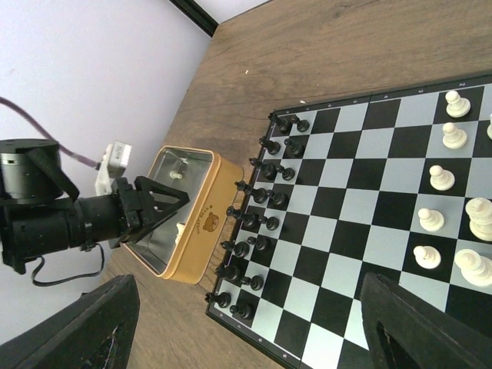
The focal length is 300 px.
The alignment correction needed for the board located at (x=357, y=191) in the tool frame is 10 centimetres to the right and 5 centimetres down.
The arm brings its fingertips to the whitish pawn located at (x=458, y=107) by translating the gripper 17 centimetres to the right, 3 centimetres up and 17 centimetres forward.
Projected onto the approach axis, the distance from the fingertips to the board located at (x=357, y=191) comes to 18 centimetres.
